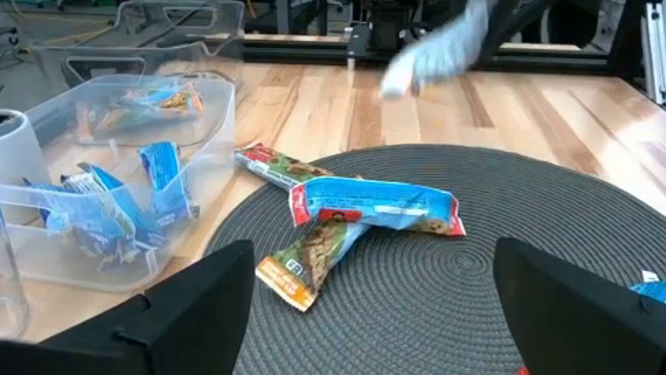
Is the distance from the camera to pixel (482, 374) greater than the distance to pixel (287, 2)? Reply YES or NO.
NO
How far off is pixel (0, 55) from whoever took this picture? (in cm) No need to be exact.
It's 347 centimetres away.
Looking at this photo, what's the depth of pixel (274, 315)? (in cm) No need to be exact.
Roughly 28 centimetres.
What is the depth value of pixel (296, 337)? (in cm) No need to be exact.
Roughly 26 centimetres.
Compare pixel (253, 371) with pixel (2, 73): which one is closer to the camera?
Pixel (253, 371) is nearer.
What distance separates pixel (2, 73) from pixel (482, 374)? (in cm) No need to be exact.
Around 383 centimetres, point to point.
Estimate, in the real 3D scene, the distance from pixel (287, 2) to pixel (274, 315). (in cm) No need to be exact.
The distance is about 182 centimetres.
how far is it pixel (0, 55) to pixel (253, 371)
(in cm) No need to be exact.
Roughly 428 centimetres in a straight line.
